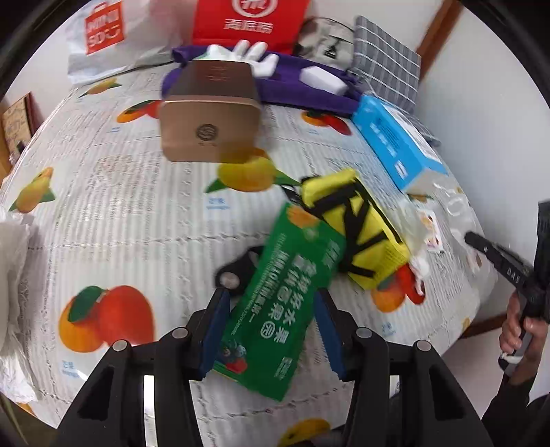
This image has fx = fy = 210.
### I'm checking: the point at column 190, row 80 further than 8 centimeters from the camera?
yep

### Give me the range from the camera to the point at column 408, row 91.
roughly 39.2 centimeters

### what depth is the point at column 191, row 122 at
roughly 13.7 centimeters

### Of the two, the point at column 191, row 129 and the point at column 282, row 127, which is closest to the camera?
the point at column 191, row 129

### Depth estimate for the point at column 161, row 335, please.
roughly 10.6 centimeters

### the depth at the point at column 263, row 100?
roughly 24.0 centimeters

